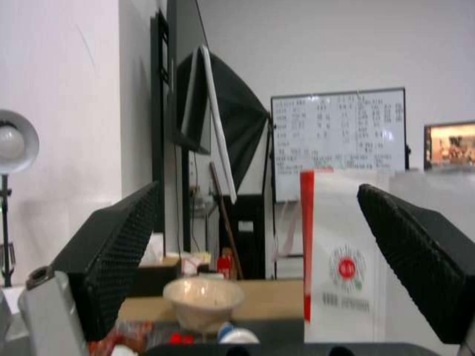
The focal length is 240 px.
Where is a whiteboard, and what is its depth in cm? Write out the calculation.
Position in the image: (350, 130)
Endpoints: (273, 149), (405, 140)
Span in pixels = √((405 − 273)² + (149 − 140)²) = 132 px
Physical span ≈ 144.1 cm
Distance from the camera = focal length × physical span ÷ span in pixels = 240 × 144.1 ÷ 132 = 262.0 cm
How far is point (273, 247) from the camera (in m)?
2.856
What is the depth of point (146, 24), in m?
1.079
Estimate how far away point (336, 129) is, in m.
2.584
